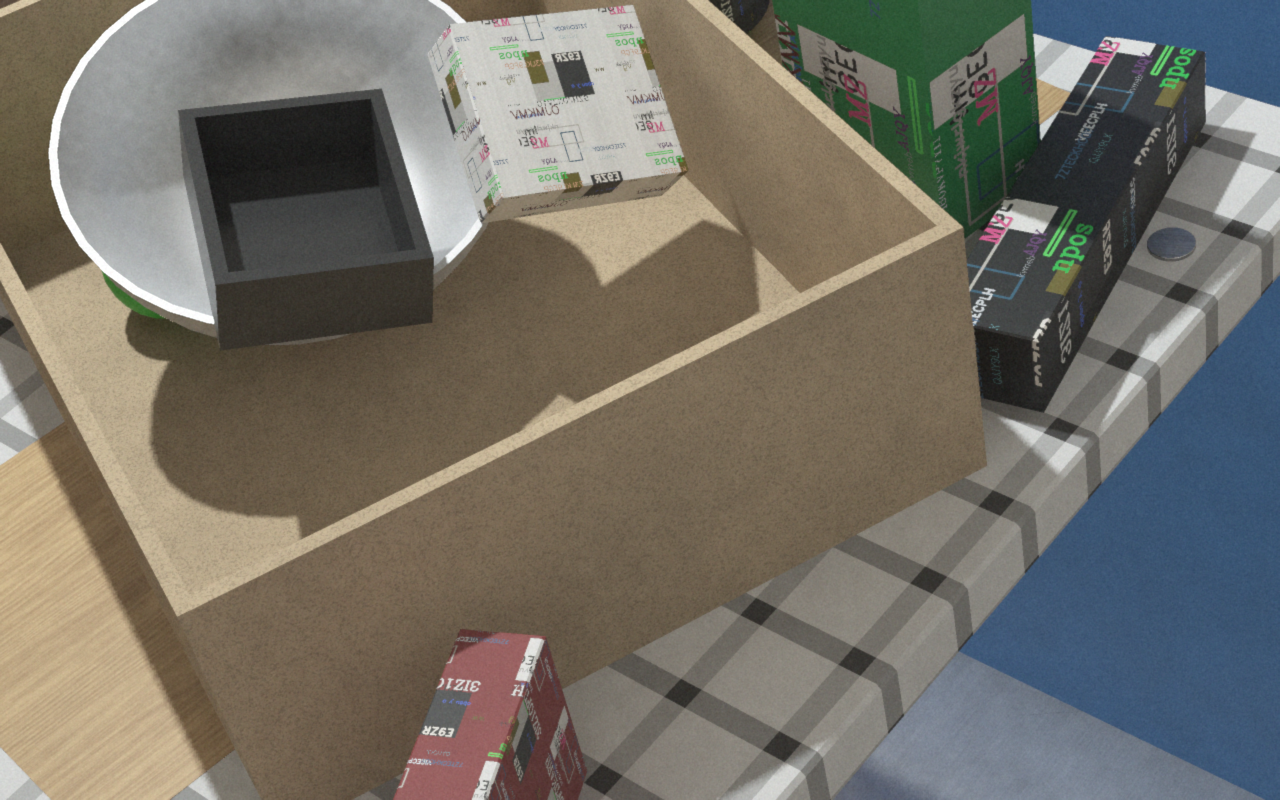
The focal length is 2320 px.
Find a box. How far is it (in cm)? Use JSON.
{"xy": [1080, 214], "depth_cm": 93.0}
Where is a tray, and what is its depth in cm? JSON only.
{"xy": [305, 212], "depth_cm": 94.0}
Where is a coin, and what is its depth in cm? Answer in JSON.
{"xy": [1171, 244], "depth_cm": 96.3}
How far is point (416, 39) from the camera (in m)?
1.01
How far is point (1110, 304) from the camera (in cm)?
94.7
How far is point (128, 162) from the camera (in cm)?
99.7
